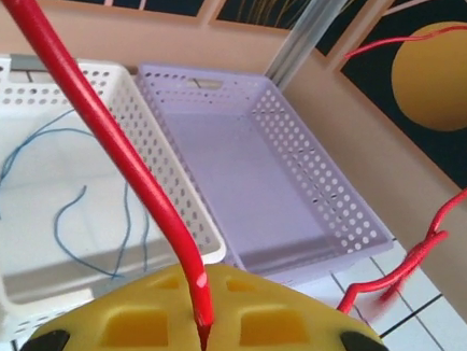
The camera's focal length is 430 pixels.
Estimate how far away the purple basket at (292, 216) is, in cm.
57.3
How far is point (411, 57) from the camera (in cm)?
72.6
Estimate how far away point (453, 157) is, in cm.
68.4
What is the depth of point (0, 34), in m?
0.550
